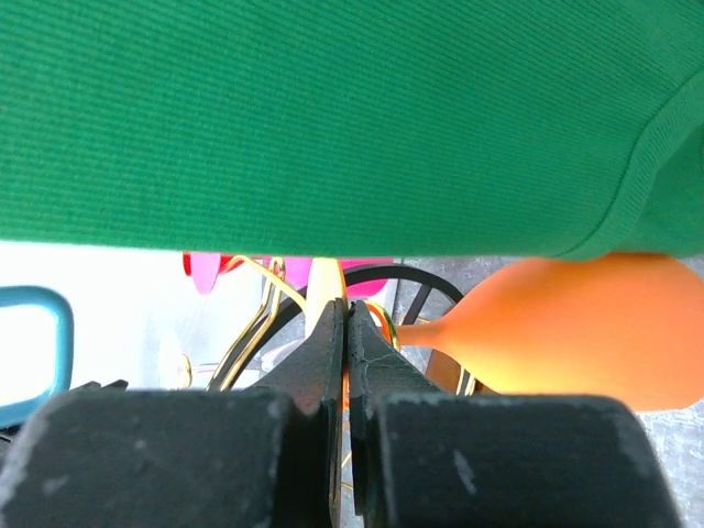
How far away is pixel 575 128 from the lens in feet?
0.44

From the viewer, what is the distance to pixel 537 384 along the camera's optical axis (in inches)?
6.83

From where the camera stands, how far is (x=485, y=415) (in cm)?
3.4

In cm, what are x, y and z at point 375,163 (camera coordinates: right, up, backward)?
(0.6, 2.6, -11.0)

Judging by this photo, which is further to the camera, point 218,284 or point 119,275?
point 218,284

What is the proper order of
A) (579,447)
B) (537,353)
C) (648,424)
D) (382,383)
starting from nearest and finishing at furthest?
(579,447)
(382,383)
(537,353)
(648,424)

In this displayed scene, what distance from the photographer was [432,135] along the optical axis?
115 millimetres

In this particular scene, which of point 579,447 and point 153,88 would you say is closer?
point 579,447

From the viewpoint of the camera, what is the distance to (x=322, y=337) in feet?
0.36

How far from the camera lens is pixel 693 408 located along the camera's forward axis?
0.29m

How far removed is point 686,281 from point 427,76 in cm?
15.8

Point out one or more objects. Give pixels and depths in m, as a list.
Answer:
- orange bowl [561,331]: 0.173 m

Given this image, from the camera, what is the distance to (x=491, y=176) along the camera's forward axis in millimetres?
127

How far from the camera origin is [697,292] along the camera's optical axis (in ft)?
0.59

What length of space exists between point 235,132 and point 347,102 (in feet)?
0.09

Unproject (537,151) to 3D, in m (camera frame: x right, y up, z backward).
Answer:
(0.057, 0.035, -0.131)

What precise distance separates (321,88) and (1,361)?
2.868ft

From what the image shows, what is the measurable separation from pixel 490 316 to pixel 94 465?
16.8 cm
